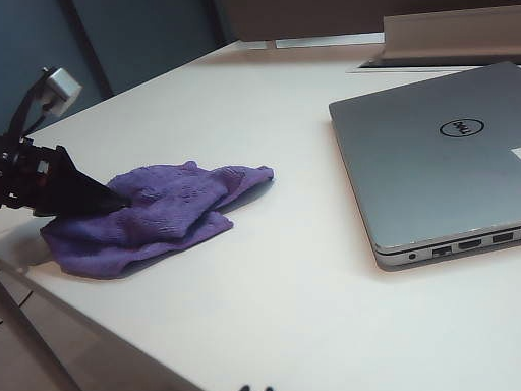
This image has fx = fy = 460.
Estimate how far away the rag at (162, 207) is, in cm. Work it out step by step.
Physical size ≈ 21.4 cm
Edges: (52, 253), (263, 166)
Size in pixels = √((263 - 52)² + (253 - 166)²) = 228 px
Depth = focal length · physical size / size in pixels = 460 · 21.4 / 228 = 43.2 cm
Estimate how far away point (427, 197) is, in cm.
36.2
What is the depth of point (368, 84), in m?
0.692
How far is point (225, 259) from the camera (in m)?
0.387
